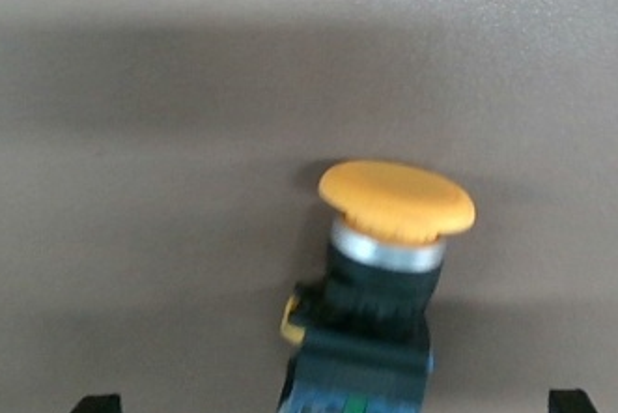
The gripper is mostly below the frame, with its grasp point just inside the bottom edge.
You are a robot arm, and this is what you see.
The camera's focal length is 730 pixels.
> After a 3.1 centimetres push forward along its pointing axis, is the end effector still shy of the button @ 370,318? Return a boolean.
false
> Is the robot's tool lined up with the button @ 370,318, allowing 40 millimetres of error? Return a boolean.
true
